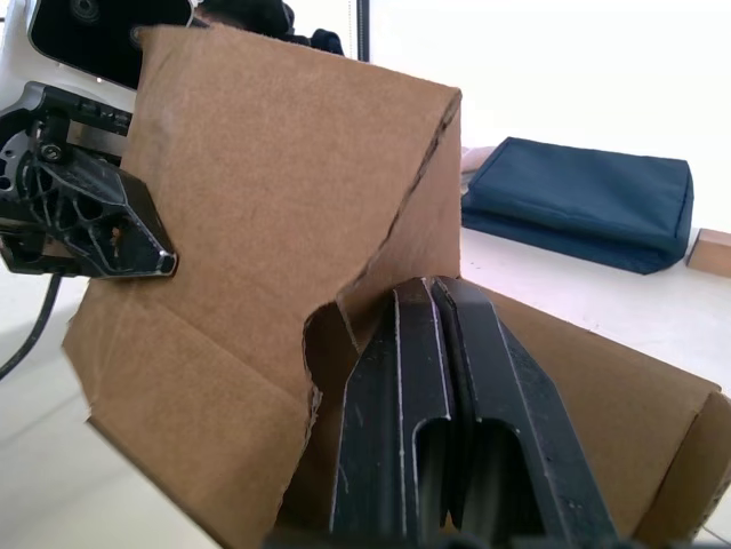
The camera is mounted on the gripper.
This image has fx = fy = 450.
**Question:** Depth check: is the surface at column 207, row 411 in front of the surface at column 78, row 317 from the camera's point of view? Yes or no?
**Answer:** Yes

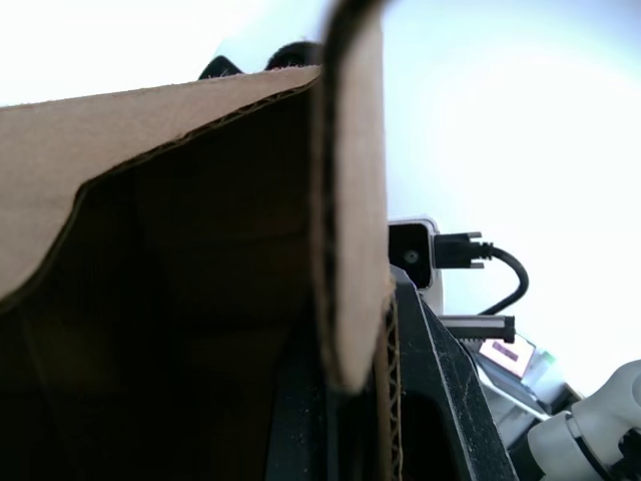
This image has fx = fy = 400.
**Question:** Depth check: is the surface at column 588, row 399 in front of the surface at column 300, row 372 from the camera's point of view? Yes or no?
**Answer:** No

